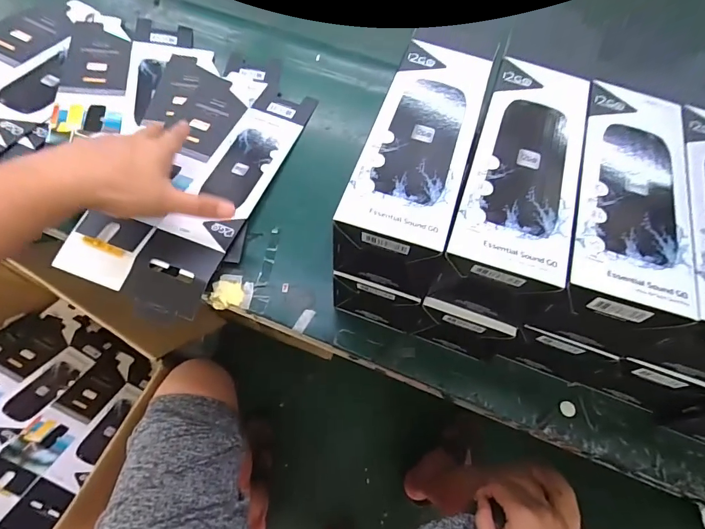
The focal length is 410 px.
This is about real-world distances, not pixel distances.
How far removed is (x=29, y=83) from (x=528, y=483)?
776 mm

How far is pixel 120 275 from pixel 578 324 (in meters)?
0.391

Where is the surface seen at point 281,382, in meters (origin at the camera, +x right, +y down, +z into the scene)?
(-0.179, 0.295, 1.021)

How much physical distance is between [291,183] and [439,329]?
230 mm

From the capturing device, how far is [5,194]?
247mm

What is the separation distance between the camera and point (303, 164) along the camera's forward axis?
0.475 metres

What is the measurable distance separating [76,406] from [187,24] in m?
0.673

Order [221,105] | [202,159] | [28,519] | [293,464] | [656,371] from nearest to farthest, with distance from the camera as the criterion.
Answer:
[656,371] → [202,159] → [221,105] → [28,519] → [293,464]

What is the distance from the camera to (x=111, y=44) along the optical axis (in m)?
0.538

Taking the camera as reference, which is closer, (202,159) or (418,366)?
(418,366)

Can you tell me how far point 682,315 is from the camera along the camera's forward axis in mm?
241

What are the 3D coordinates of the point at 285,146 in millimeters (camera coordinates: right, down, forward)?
(-80, -142, 489)

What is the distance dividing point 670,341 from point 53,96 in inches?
25.49

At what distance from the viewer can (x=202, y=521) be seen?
1.600 feet

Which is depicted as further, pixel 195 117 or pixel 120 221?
pixel 195 117

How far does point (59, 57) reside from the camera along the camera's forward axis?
50.5cm

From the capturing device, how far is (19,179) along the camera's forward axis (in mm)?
264

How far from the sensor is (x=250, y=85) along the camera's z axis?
0.535 metres

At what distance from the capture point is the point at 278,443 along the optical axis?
100.2 cm

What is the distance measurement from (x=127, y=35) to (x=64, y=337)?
0.589 meters

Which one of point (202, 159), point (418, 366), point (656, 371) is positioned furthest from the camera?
point (202, 159)

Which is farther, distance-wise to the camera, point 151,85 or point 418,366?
point 151,85

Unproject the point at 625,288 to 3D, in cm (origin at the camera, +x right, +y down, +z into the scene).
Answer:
(16.6, 1.4, 24.8)
